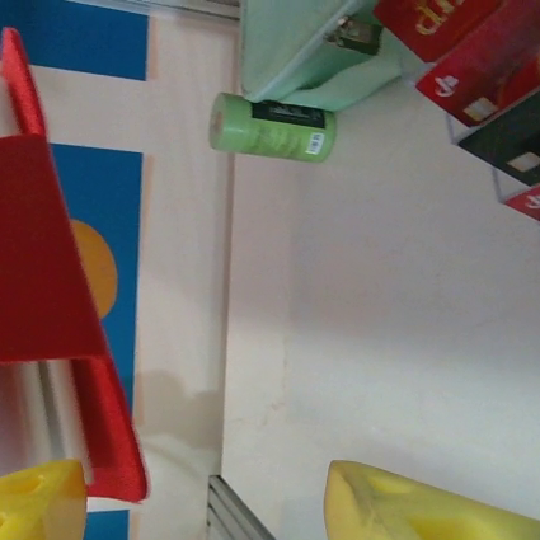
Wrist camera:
Input: If the photo were cut vertically halfway between the credit cards at (506, 76) and the small green roll at (275, 127), would the credit cards at (506, 76) be on the left or right piece?
Output: Right.
Input: If the arms must not cross, with one working from the image's left and the other from its right, which object goes to the right arm, the small green roll at (275, 127) or the credit cards at (506, 76)?
Output: The credit cards.
Input: Would a camera move just long enough to touch the small green roll at (275, 127) be too short to touch the credit cards at (506, 76)?
Output: No.
Input: Relative to the small green roll at (275, 127), does the credit cards at (506, 76) belong to the foreground or the background of the shot?
Output: The foreground.
